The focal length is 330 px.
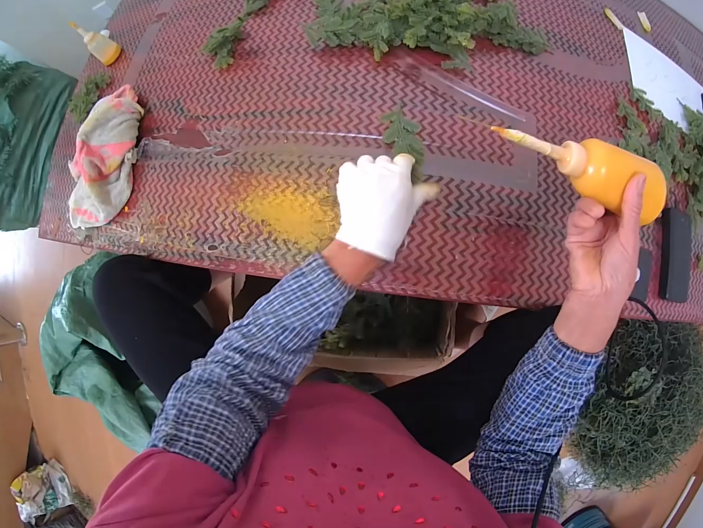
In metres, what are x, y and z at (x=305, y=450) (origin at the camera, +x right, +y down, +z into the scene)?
(-0.046, 0.183, 0.282)

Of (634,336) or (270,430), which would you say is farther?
(634,336)

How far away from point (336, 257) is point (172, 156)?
1.163 ft

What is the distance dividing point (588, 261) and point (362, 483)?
28.8 centimetres

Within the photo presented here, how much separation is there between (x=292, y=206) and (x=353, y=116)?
155mm

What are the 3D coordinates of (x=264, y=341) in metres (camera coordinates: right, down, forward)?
(-0.085, 0.075, 0.304)

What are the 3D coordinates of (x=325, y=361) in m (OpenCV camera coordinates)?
(-0.054, 0.200, 0.646)

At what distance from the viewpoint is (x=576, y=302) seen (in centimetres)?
23.8

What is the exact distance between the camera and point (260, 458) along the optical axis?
0.821 feet

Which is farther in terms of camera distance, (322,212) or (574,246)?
(322,212)

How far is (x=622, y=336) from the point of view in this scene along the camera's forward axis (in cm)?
66.3

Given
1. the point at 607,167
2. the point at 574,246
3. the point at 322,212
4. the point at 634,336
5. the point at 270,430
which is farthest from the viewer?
the point at 634,336

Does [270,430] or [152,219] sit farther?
[152,219]

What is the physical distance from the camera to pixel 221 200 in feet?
1.460

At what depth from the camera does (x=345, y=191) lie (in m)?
0.345

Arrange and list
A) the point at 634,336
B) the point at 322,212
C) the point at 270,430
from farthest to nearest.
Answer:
the point at 634,336 > the point at 322,212 > the point at 270,430

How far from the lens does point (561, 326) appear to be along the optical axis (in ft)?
0.830

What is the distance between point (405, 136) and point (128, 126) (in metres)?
0.469

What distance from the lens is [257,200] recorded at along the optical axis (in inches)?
17.25

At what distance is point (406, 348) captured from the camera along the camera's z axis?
63.4 cm

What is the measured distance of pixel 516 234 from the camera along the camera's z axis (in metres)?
0.395

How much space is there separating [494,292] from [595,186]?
0.213 meters

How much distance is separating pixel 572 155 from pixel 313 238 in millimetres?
320
